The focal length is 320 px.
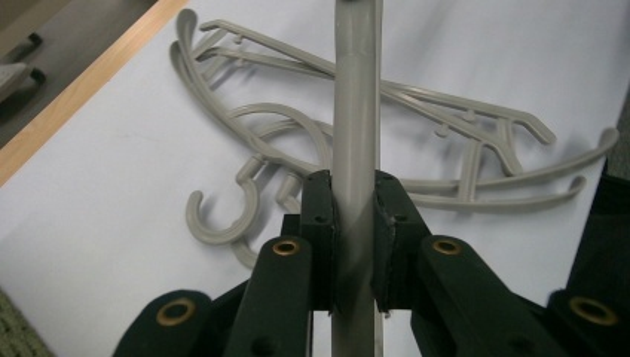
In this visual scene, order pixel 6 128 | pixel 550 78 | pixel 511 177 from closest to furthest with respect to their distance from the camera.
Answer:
pixel 511 177 → pixel 550 78 → pixel 6 128

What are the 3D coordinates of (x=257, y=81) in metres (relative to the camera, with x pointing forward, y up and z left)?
(0.342, 0.103, 0.061)

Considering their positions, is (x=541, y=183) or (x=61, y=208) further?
(x=61, y=208)

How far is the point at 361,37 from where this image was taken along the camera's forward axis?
0.099 meters

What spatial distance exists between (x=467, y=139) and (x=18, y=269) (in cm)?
41.0

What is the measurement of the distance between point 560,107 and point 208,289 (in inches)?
12.19

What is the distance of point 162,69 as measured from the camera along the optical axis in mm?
384

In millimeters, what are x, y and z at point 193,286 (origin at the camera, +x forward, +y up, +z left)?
(249, -84, 94)

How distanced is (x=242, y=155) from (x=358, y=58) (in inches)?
8.54

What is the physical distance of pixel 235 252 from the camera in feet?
0.827

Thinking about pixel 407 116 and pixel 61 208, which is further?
pixel 61 208

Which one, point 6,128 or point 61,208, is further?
point 6,128

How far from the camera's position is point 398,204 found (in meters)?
0.085

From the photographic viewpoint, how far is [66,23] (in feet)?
5.526

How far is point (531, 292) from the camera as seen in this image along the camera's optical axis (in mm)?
200

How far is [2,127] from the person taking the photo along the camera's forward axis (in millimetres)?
1377

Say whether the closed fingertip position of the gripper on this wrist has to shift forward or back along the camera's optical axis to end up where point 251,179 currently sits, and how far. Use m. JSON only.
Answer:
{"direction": "forward", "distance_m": 0.150}

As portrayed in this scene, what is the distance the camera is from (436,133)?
24.5cm

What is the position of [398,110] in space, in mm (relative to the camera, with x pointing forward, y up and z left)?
(285, 60, -74)

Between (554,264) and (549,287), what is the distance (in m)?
0.016

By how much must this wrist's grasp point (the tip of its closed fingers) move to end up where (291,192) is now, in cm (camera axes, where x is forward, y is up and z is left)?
(14.8, -0.4, 2.9)

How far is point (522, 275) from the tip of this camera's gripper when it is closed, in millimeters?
163

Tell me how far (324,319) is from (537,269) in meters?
0.142

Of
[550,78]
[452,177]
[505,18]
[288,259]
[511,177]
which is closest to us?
[288,259]

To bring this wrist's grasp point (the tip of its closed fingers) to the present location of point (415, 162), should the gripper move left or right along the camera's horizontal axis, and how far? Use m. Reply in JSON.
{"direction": "right", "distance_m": 0.070}

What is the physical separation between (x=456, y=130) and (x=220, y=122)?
20.9cm

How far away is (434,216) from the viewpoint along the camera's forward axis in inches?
9.27
